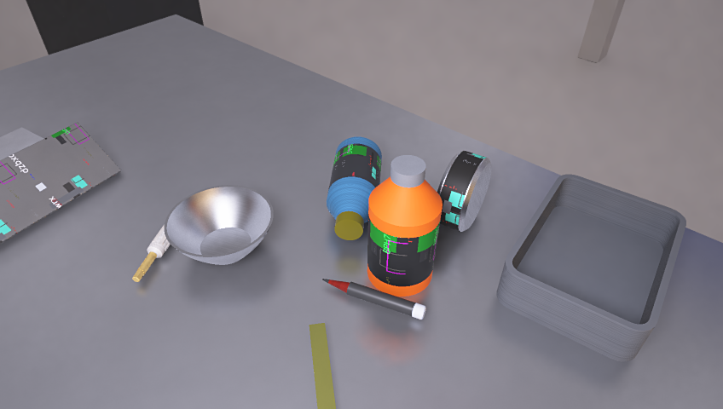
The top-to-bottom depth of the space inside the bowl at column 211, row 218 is 0.04 m.
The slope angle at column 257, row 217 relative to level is 54 degrees.
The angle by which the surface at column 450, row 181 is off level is 44 degrees.
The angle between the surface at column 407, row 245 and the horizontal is 90 degrees.
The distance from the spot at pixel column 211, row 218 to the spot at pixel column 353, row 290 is 0.19 m.
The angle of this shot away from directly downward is 49 degrees.
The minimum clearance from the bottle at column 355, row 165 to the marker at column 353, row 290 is 0.05 m.
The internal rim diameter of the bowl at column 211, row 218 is 0.10 m.
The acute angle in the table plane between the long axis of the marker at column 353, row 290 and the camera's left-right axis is 23 degrees.
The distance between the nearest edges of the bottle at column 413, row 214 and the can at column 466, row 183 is 0.03 m.
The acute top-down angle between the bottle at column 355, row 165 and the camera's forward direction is 4 degrees.
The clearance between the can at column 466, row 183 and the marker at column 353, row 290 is 0.10 m.
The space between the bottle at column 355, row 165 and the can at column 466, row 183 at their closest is 0.06 m.
